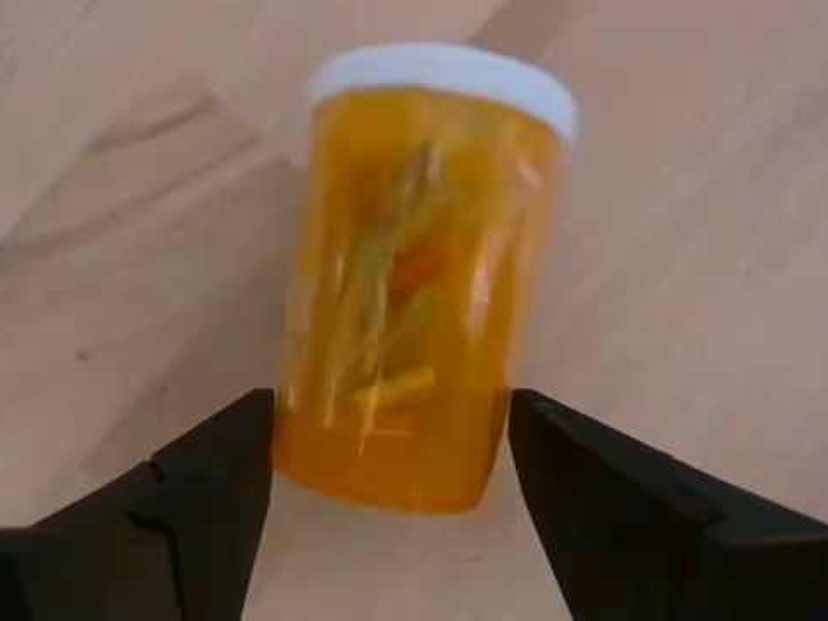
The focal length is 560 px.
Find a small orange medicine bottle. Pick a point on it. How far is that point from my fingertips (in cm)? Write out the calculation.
Where the fingertips would meet: at (400, 410), depth ≈ 10.9 cm
Small orange medicine bottle: at (444, 121), depth ≈ 8.5 cm
Forward = object depth − fingertip depth = 8.5 − 10.9 = -2.4 cm
Right of the fingertips ≈ 0.4 cm
Down from the fingertips ≈ -4.8 cm
Distance = √(forward² + right² + down²) = √((-2.4)² + 0.4² + (-4.8)²) = 5.4 cm
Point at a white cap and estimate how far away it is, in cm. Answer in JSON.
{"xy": [447, 68], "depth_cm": 8.6}
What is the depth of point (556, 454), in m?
0.087
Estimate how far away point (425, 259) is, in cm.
8.7
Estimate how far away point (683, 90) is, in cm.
12.3
